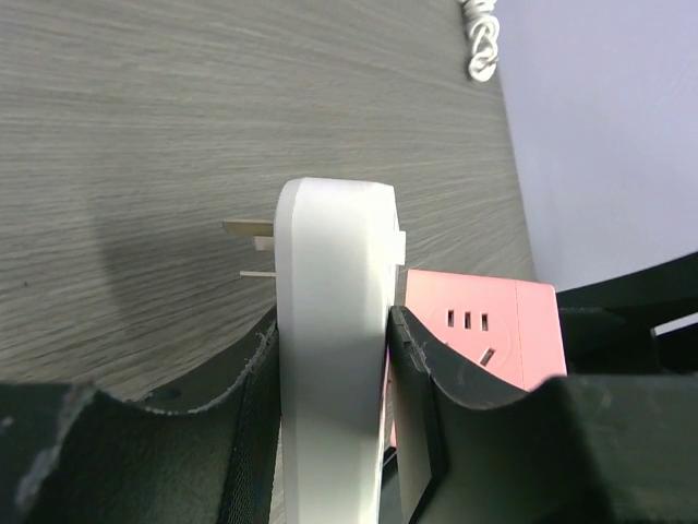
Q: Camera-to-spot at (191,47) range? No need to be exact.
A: 21 centimeters.
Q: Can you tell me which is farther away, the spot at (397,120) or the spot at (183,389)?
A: The spot at (397,120).
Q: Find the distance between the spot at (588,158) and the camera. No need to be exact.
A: 61 centimeters.
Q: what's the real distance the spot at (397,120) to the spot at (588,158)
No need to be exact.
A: 39 centimeters.
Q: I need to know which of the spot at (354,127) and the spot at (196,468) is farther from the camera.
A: The spot at (354,127).
